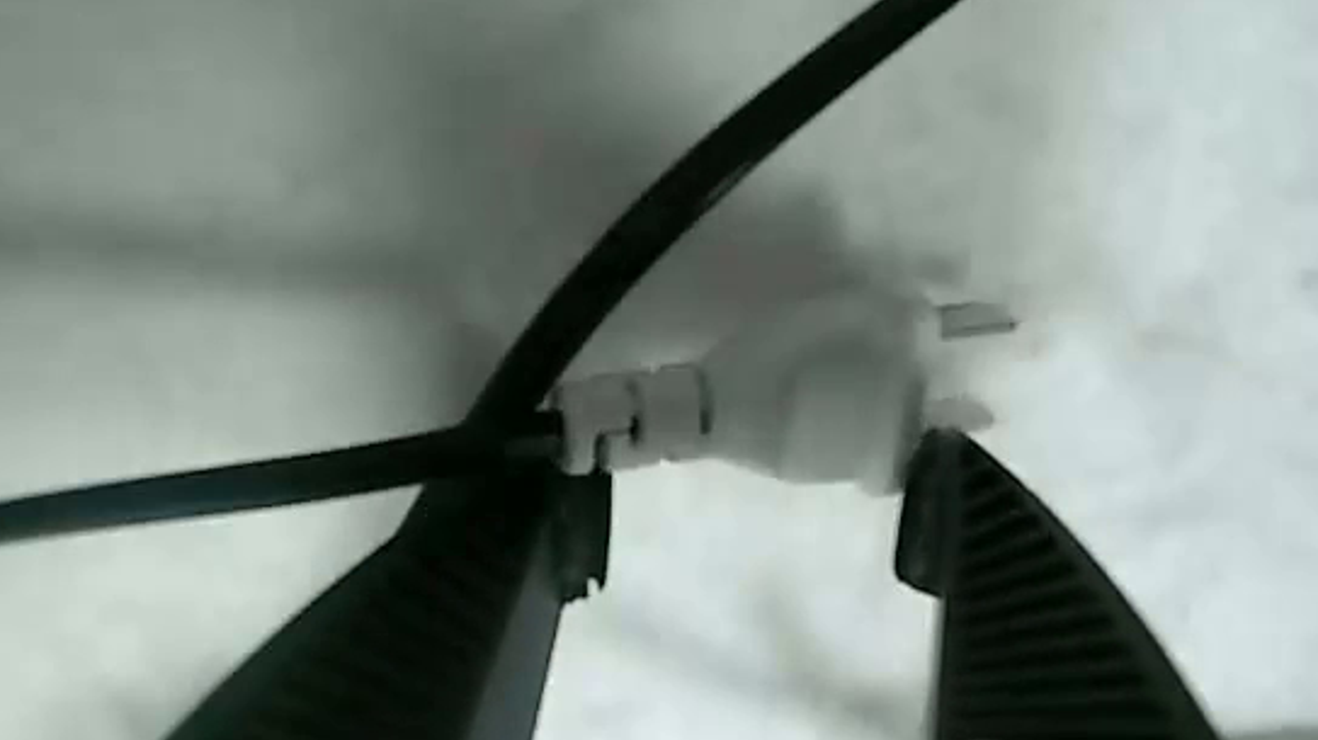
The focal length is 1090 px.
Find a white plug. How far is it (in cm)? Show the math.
Pixel: (802, 396)
Opposite edges: (775, 477), (785, 315)
Span in pixels = √((785 - 775)² + (477 - 315)²) = 162 px
Actual span ≈ 1.9 cm
Depth = focal length · actual span / span in pixels = 1090 · 1.9 / 162 = 12.8 cm
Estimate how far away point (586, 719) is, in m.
0.136
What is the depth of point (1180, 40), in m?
0.127
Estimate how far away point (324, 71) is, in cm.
10.4
